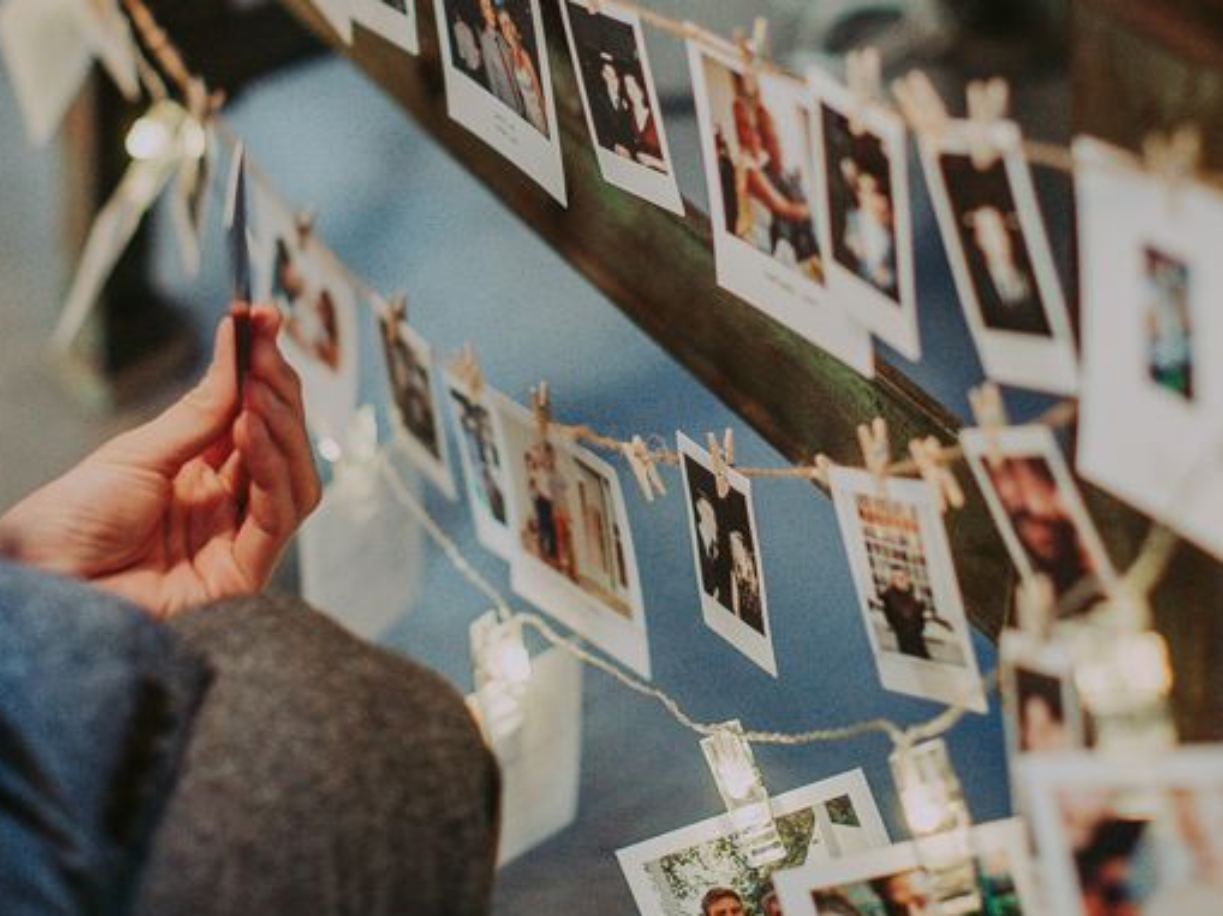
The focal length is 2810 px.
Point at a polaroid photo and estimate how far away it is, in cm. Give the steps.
Pixel: (1168, 347)
Opposite edges: (1125, 155), (1212, 554)
Apparent size = √((1212 - 1125)² + (554 - 155)²) = 408 px
Actual size ≈ 11.7 cm
Distance = focal length · actual size / apparent size = 2810 · 11.7 / 408 = 80.6 cm
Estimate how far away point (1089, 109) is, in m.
0.887
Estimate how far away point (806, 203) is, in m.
0.946
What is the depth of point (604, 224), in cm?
115.2
